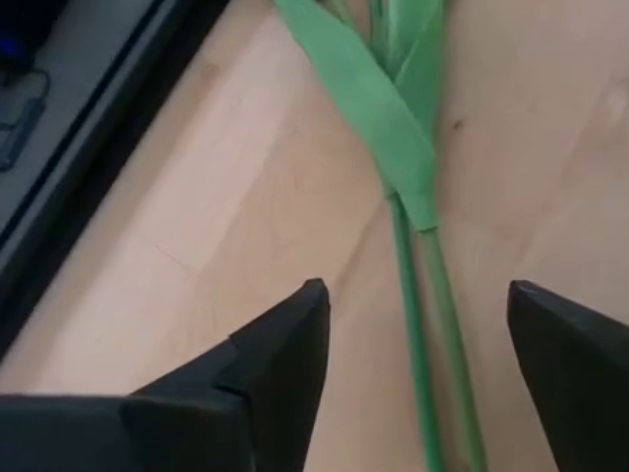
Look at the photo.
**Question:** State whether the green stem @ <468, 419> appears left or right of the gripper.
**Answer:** To line up with the green stem @ <468, 419>, the gripper must shift right.

